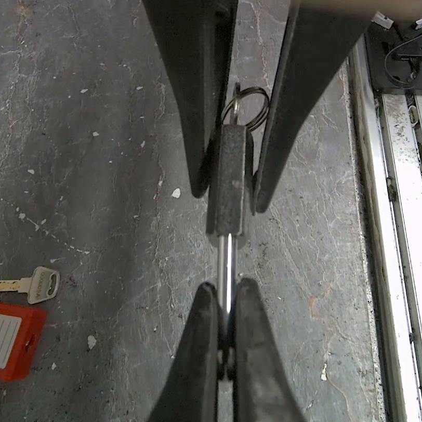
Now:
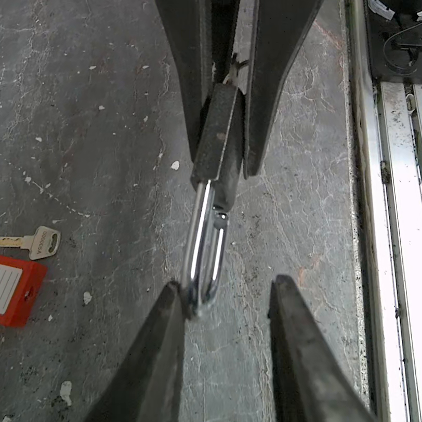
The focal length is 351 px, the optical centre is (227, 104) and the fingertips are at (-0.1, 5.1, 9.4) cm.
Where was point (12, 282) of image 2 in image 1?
[11, 333]
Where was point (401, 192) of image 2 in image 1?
[409, 210]
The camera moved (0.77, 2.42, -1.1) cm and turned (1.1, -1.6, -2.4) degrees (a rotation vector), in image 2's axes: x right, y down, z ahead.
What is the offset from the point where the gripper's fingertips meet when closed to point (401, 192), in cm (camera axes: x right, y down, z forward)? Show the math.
Same point in image 1: (409, 210)
Lens distortion: small
Corrected for the turn = (409, 210) rotated by (-1.1, 1.6, 2.4) degrees = (418, 227)
Disparity in y = 227 - 192 = 35 px
Pixels from centre = 227 - 104 = 123 px
Depth = (focal length * move down - pixels from centre * move ahead) / disparity = (351 * 2.42 - 123 * (-1.1)) / 35 = (849.42 - (-135.3)) / 35 = 984.72 / 35 = 28.1 cm
Right of the camera ≈ 14.0 cm
Down from the camera ≈ 6.6 cm
From the fingertips = (right, down, depth) - fingertips = (14.0, 6.6, 28.1) - (-0.1, 5.1, 9.4) = (14.1, 1.5, 18.7) cm
Would the fingertips close on that exact spot? no
